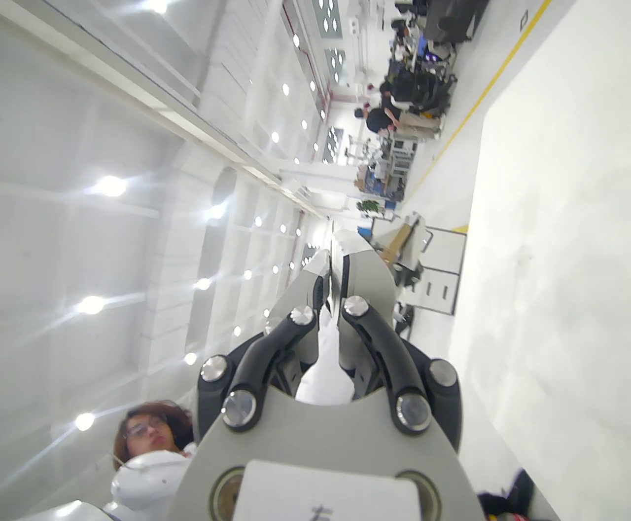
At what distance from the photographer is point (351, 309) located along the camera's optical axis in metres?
0.088

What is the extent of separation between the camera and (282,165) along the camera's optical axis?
5181 millimetres

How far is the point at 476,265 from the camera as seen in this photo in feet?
1.518

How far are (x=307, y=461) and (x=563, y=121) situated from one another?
1.488 ft

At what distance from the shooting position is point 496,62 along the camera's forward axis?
2.003 m

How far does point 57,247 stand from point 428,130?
5.092 meters

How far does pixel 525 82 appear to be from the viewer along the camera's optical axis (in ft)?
1.252

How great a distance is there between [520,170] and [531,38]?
210.6 centimetres

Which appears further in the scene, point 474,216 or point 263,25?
point 263,25

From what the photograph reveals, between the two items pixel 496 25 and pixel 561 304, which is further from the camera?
pixel 496 25

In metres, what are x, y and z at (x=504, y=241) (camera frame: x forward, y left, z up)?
(0.384, -0.316, 0.014)

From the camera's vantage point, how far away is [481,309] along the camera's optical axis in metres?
0.415

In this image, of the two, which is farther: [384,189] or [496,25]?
[384,189]

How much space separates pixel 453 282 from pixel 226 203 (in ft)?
12.833

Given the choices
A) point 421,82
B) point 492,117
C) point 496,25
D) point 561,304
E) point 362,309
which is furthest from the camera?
point 421,82

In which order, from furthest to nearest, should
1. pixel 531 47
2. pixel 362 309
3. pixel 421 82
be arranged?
pixel 421 82 → pixel 531 47 → pixel 362 309

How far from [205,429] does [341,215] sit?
21.203 ft

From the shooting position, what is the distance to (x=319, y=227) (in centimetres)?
660.0

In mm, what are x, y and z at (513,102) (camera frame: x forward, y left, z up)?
(416, -373, 279)

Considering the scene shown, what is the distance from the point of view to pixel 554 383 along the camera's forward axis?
230 millimetres

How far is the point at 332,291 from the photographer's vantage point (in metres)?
0.122

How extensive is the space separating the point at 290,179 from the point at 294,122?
145.0 cm

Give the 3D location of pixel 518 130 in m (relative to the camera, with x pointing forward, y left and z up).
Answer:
(0.387, -0.353, 0.208)
